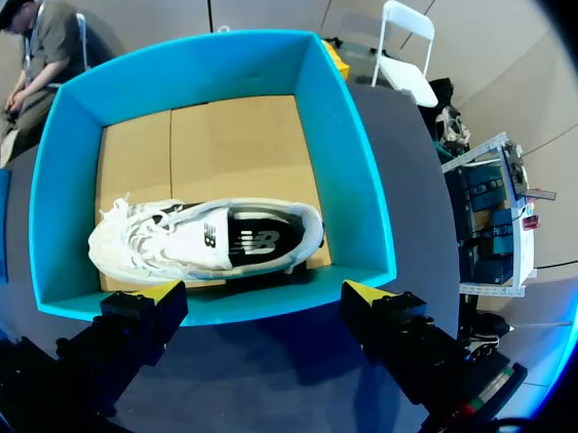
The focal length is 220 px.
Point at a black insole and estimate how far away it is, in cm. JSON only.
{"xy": [257, 240], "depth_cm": 24.4}
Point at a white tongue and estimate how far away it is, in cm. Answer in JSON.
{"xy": [198, 242], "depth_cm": 18.1}
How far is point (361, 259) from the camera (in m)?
0.206
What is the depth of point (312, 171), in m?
0.314
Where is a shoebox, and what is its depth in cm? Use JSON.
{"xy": [195, 76], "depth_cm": 25.8}
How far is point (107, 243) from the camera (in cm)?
19.6
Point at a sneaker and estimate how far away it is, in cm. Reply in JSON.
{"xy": [225, 239], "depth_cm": 17.6}
